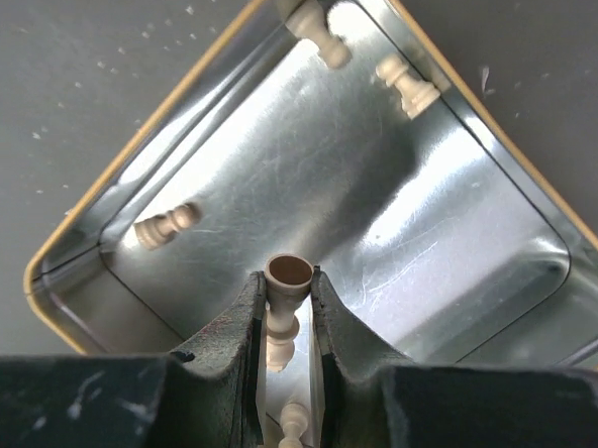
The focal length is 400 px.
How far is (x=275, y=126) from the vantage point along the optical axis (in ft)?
0.613

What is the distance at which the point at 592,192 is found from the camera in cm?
18.3

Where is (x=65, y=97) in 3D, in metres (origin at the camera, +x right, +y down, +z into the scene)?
(-0.116, -0.063, 0.196)

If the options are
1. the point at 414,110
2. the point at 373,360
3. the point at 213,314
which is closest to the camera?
the point at 373,360

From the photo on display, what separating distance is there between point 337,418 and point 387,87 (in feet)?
0.506

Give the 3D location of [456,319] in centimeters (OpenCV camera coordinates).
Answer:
(8.2, 5.0, 20.4)

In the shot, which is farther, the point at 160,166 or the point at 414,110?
the point at 160,166

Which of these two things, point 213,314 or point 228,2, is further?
point 213,314

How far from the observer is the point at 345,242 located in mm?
199

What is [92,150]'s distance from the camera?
0.662 feet

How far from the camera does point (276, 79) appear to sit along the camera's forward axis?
18.1 cm

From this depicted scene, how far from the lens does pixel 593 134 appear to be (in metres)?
0.177

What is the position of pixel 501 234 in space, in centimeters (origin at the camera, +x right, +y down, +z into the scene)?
(9.9, 0.5, 19.1)

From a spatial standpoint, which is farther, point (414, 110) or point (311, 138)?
point (311, 138)

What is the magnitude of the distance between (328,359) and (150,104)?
0.166 meters

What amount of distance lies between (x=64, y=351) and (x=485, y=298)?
24.2cm

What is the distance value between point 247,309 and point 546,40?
17.1 centimetres

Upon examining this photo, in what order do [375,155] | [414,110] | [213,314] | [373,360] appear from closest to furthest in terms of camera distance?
[373,360]
[414,110]
[375,155]
[213,314]

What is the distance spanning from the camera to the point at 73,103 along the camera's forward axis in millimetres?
196

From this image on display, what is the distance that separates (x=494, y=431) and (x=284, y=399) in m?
0.214

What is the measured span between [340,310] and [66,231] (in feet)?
0.388

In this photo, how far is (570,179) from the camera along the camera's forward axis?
0.600 ft

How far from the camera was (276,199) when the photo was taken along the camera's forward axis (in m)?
0.196
